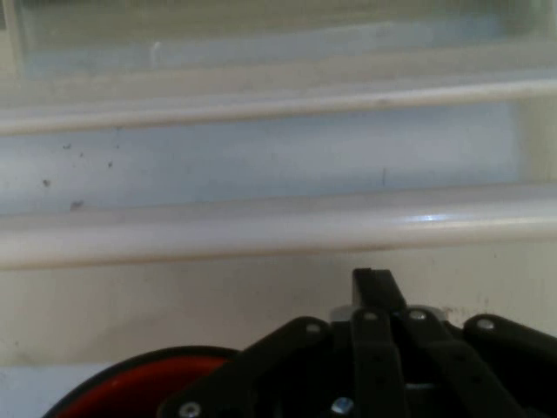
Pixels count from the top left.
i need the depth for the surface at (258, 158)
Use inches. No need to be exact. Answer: I'd estimate 13 in.
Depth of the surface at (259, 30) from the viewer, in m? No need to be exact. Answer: It's roughly 0.37 m from the lens.
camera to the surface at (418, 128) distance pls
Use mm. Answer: The depth is 321 mm.
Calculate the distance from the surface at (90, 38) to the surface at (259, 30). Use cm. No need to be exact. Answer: They're about 12 cm apart.
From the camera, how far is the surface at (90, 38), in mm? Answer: Roughly 383 mm.
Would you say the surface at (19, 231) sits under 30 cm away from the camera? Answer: Yes.
